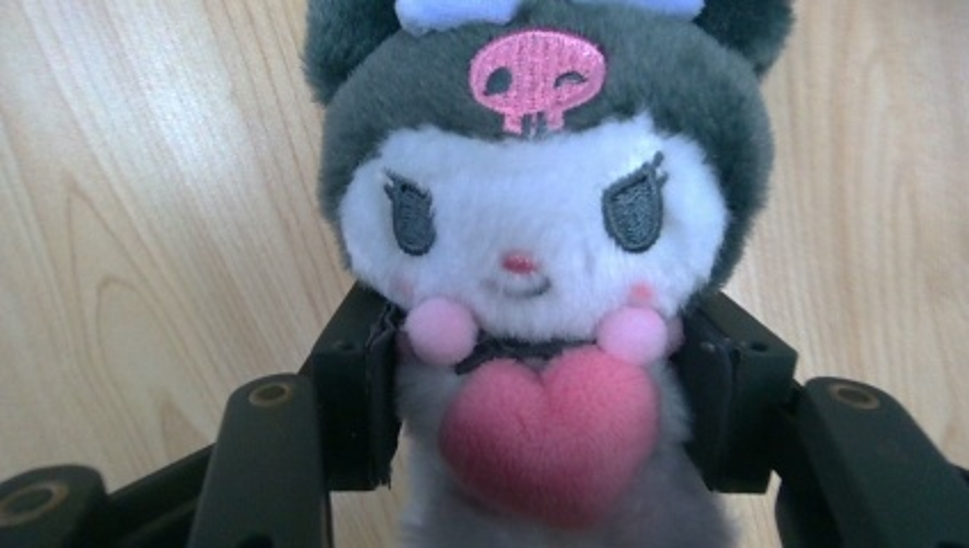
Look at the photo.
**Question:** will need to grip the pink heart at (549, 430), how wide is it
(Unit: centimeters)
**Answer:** Roughly 2.5 centimeters.

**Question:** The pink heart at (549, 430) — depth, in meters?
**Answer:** Roughly 0.064 meters.

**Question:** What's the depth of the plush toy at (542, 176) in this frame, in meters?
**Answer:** Roughly 0.065 meters.

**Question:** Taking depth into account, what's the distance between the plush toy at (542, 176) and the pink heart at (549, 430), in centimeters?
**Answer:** Roughly 3.3 centimeters.

